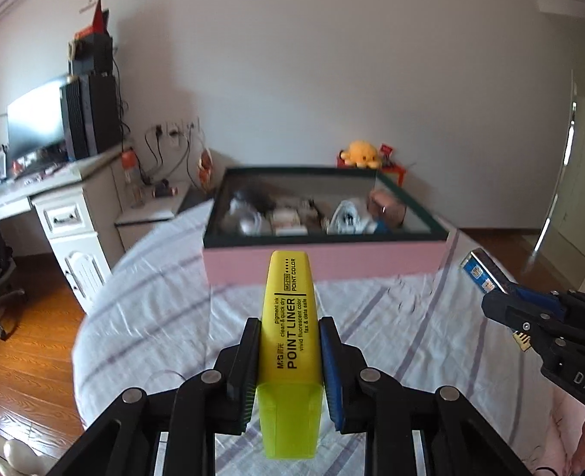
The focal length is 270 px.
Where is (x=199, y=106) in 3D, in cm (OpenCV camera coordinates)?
(-45.9, -66.4, 115.5)

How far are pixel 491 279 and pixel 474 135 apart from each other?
6.255 ft

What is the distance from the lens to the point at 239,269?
266 millimetres

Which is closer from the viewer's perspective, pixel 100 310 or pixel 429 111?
pixel 100 310

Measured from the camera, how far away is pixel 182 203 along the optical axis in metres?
1.126

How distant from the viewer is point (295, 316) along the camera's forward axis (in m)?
0.111

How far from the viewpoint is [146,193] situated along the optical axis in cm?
117.8

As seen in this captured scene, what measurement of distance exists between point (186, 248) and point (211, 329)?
0.140 meters

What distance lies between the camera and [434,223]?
1.004 feet

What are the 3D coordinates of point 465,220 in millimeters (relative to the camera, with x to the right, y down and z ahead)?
(1398, -169, 1819)

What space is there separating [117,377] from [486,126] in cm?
222.0

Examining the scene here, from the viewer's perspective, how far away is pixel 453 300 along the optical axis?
25.7cm

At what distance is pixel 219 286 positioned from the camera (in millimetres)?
270

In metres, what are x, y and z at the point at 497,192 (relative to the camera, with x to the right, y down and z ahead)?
(1.735, -0.417, 1.732)

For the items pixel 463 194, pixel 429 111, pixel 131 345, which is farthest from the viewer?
pixel 463 194

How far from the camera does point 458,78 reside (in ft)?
4.045

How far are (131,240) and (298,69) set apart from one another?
3.748 ft

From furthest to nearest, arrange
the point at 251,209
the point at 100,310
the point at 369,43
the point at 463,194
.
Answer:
1. the point at 463,194
2. the point at 369,43
3. the point at 251,209
4. the point at 100,310

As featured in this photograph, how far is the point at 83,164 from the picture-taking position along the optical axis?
0.756m

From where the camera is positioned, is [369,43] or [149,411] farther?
[369,43]

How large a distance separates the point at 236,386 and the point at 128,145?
4.665ft

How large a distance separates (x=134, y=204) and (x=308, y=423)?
49.31 inches

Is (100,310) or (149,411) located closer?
(149,411)
